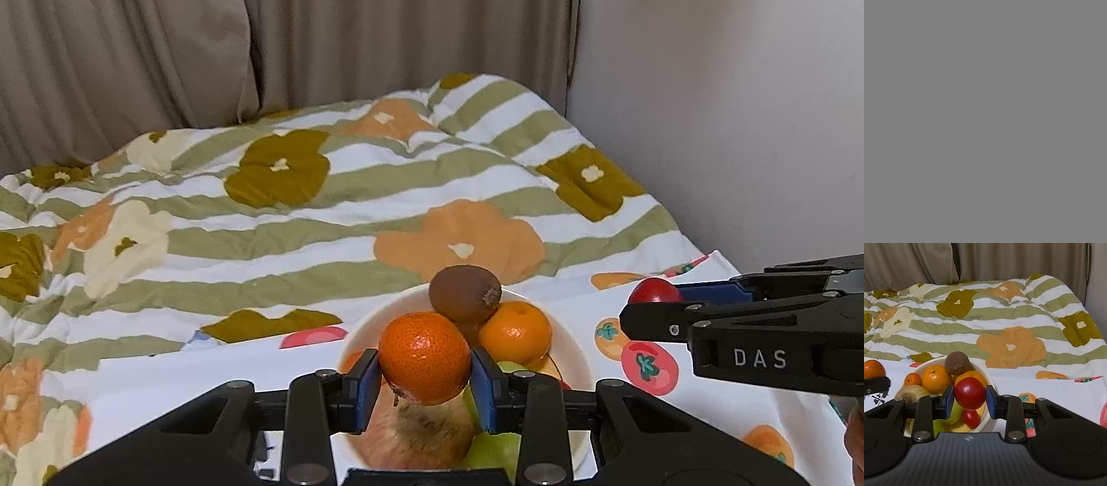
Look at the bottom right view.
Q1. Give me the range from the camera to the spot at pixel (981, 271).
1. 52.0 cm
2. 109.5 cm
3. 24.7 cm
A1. 2

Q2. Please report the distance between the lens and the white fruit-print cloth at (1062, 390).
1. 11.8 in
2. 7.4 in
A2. 1

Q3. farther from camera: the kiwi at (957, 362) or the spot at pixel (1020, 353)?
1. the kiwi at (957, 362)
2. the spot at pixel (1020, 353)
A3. 2

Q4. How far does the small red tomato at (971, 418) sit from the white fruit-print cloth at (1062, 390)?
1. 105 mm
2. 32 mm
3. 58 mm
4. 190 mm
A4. 4

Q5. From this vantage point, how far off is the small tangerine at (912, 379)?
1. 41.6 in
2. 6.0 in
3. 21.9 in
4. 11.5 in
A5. 4

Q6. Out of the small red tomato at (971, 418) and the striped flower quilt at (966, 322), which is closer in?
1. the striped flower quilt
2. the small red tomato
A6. 2

